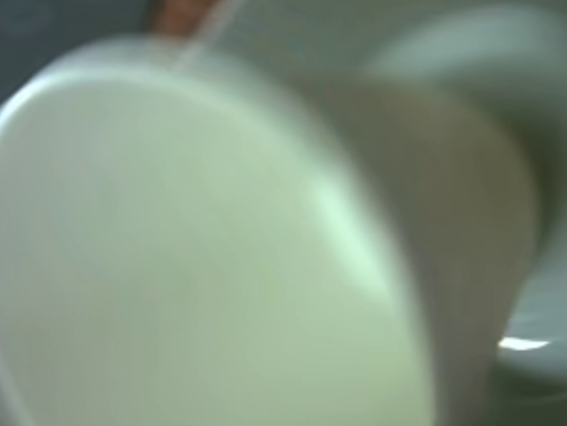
Say whether the spot at pixel (x=523, y=112) is located less than 22cm from the camera that shot this.
A) No
B) Yes
-> B) Yes
Please compute the straight-line distance between the spot at pixel (x=538, y=378) and the spot at pixel (x=243, y=230).
A) 20.0cm
B) 4.5cm
C) 9.5cm
-> C) 9.5cm
Find the depth of the spot at pixel (x=334, y=279).
A) 8.4cm
B) 12.5cm
-> A) 8.4cm
Does the spot at pixel (x=538, y=378) lie beyond 20cm of the camera?
A) No
B) Yes
-> A) No
Please tell me the depth of the spot at pixel (x=176, y=357) as seen from the camera.
A) 10.1cm
B) 15.8cm
-> A) 10.1cm
